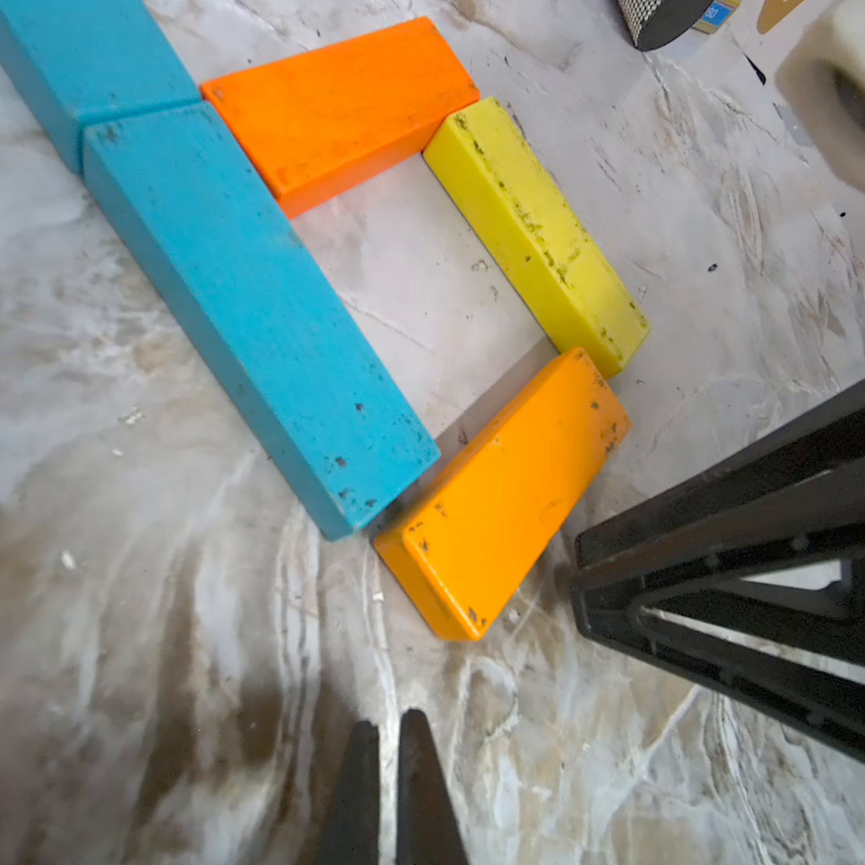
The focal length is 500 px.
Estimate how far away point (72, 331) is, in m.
0.097
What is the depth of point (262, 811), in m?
0.092
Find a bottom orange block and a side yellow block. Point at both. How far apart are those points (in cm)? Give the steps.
Bottom orange block: pixel (502, 493), depth: about 12.0 cm
Side yellow block: pixel (534, 230), depth: about 15.1 cm
Gap in the image plane: about 7.5 cm
Depth gap = 15.1 - 12.0 = 3.1 cm
Distance = sqrt(gap in the image plane^2 + depth gap^2) = sqrt(7.5^2 + 3.1^2) = 8.1 cm
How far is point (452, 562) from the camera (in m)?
0.108
